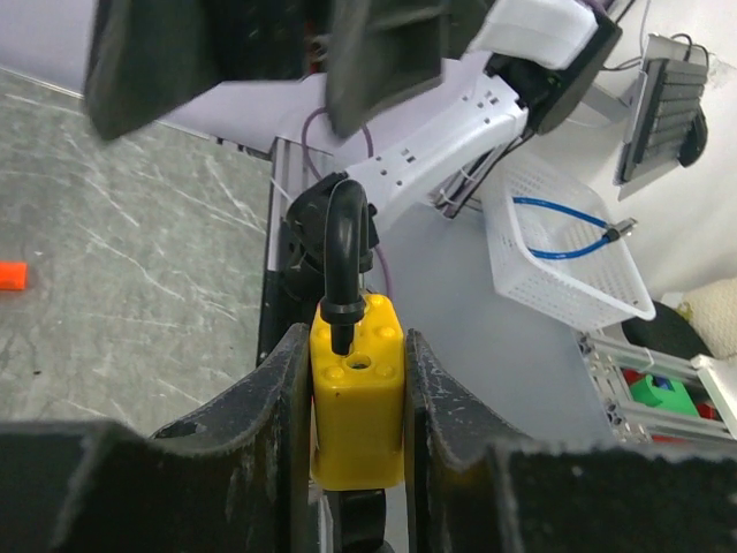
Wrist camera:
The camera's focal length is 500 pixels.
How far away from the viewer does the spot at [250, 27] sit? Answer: It's 18.8 cm away.
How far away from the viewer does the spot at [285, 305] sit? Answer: It's 55.2 cm away.
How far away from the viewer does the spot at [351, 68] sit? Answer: It's 12.2 cm away.
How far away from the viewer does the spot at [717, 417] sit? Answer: It's 83.0 cm away.
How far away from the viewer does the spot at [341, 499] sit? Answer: It's 13.2 cm away.
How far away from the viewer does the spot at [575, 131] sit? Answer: It's 87.3 cm away.
